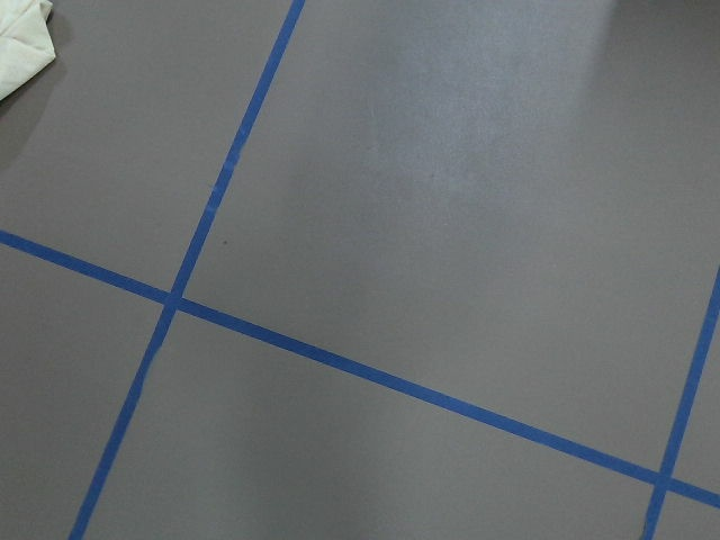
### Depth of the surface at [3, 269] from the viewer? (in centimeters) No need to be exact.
It's 41 cm away.

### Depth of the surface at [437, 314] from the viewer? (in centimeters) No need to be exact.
Maybe 41 cm.

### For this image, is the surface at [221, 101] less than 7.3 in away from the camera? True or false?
false

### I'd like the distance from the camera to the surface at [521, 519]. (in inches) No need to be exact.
Maybe 15 in.

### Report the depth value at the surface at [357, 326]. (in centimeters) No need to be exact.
The camera is 40 cm from the surface at [357, 326].

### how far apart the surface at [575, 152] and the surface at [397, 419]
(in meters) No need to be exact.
It comes to 0.26 m.

